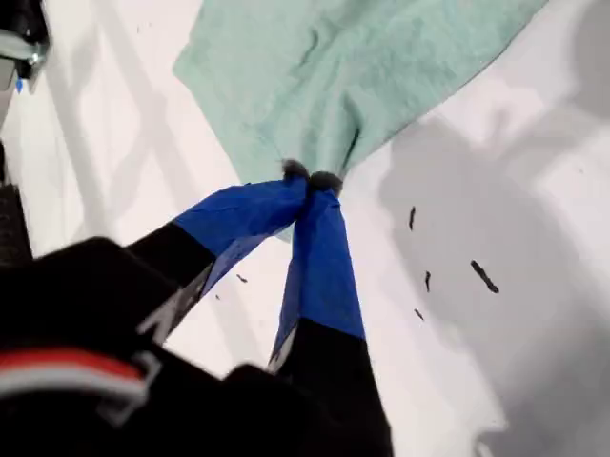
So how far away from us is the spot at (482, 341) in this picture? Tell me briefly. Maybe 21.0 cm.
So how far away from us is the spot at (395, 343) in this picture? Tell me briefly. Maybe 24.6 cm.
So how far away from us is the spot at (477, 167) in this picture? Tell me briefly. Maybe 20.8 cm.
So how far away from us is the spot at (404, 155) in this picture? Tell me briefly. Maybe 23.6 cm.
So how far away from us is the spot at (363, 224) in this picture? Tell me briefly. Maybe 25.7 cm.
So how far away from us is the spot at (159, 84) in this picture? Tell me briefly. Maybe 42.0 cm.
